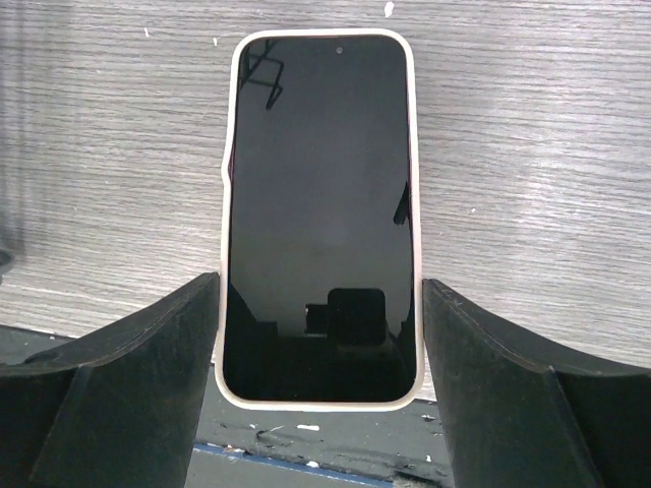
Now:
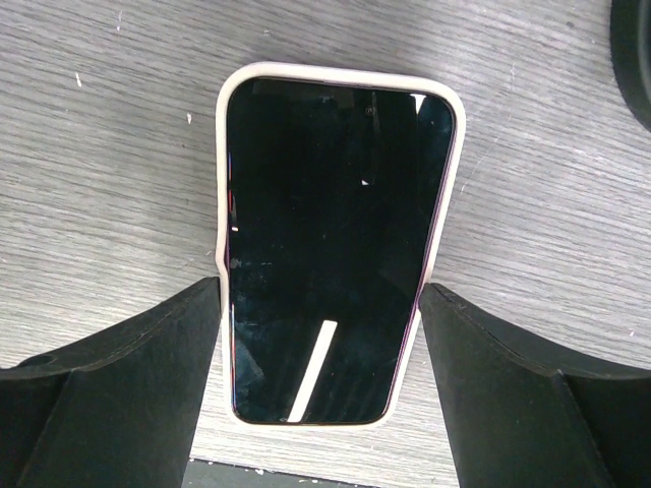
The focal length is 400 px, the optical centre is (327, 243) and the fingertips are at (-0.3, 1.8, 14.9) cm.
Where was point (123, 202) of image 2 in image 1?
[178, 117]
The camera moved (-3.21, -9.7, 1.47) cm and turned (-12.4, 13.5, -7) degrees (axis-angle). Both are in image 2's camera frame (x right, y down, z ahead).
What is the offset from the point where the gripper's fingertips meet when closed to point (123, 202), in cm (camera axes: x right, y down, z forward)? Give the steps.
Match in image 1: (178, 117)
Lens distortion: small
With the camera's turn undone = (178, 117) rotated by (12.4, -13.5, 7) degrees = (60, -42)
Disparity in y = -42 - 202 = -244 px
Pixels from centre = -42 - 243 = -285 px
Depth = (focal length · move down - pixels from centre · move ahead) / disparity = (400 · (-9.7) - (-285) · 1.47) / (-244) = (-3880 - (-418.95)) / (-244) = -3461.05 / (-244) = 14.2 cm
Right of the camera = (x - centre x) · depth / focal length = (123 - 327) · 14.2 / 400 = -7.2 cm
Down from the camera = (y - centre y) · depth / focal length = (202 - 243) · 14.2 / 400 = -1.5 cm
From the fingertips = (right, down, depth) - fingertips = (-7.2, -1.5, 14.2) - (-0.3, 1.8, 14.9) = (-6.9, -3.3, -0.7) cm
Between the fingers? no
